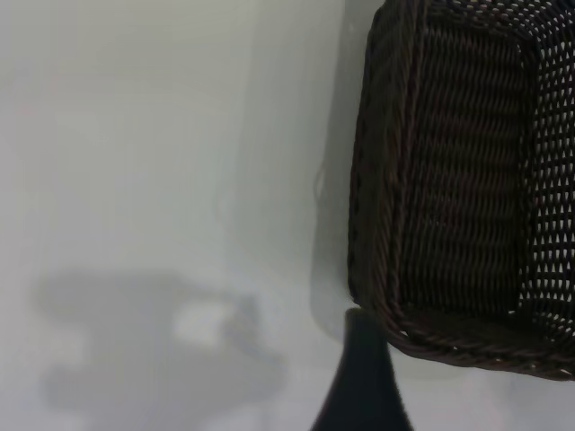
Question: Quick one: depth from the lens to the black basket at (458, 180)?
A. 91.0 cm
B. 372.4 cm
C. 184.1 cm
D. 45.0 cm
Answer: D. 45.0 cm

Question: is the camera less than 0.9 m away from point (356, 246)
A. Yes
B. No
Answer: A. Yes

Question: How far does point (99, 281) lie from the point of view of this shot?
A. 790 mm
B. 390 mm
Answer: B. 390 mm

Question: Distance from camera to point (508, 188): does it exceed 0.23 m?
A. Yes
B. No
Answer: A. Yes

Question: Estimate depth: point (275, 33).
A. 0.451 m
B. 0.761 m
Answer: A. 0.451 m

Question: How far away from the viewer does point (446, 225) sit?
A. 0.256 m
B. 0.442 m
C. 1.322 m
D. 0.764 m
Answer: B. 0.442 m

